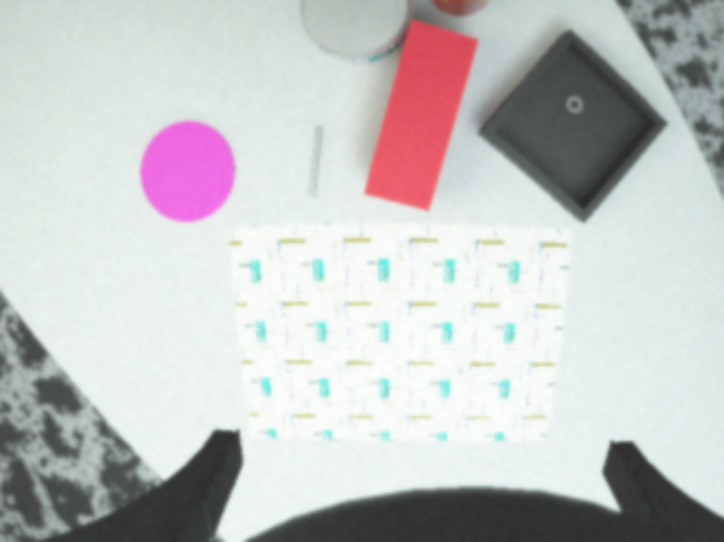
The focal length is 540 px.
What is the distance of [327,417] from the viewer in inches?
19.71

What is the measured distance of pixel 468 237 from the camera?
0.450m

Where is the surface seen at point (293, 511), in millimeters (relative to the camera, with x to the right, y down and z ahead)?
(-77, 256, 533)

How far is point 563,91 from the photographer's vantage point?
411 millimetres

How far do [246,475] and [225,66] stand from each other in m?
0.400

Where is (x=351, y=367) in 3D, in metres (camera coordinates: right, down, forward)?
(-0.009, 0.088, 0.486)

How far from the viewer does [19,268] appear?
0.488 metres

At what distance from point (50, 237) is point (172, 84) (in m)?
0.194

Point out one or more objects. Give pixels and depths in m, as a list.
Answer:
- tray [574, 138]: 0.419 m
- coaster [187, 172]: 0.450 m
- block [421, 115]: 0.376 m

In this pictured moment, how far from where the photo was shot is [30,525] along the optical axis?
1.380 meters

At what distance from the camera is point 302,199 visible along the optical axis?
0.453 m

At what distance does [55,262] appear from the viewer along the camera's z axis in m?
0.484

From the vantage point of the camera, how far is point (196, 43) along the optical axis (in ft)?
1.400
